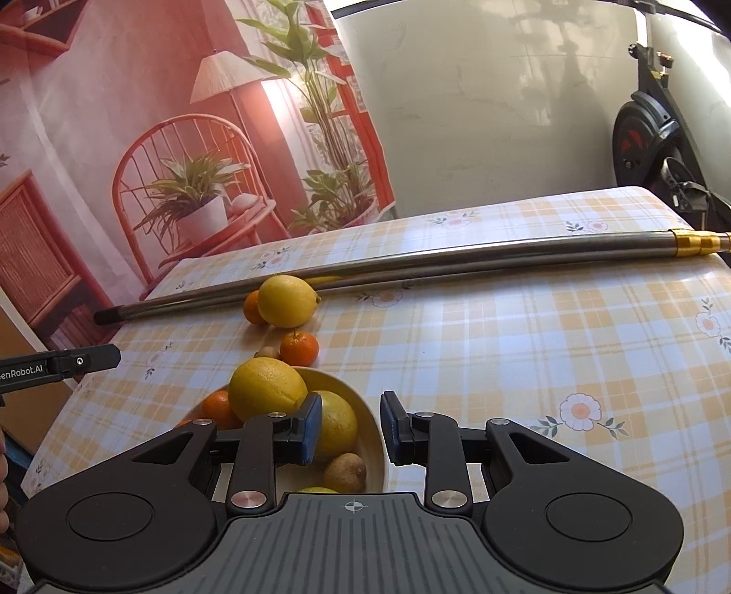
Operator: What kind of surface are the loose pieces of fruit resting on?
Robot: They are on a table covered with a pale checked cloth with a floral pattern.
Operator: Give me the range from the camera to the cream bowl at column 373, row 439. [cm]
Robot: 20.3 centimeters
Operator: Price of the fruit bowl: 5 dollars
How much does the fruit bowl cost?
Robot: 5 dollars
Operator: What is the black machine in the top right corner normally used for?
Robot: Indoor cycling exercise
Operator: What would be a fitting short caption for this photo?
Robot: Robot gripper above a bowl of fruit
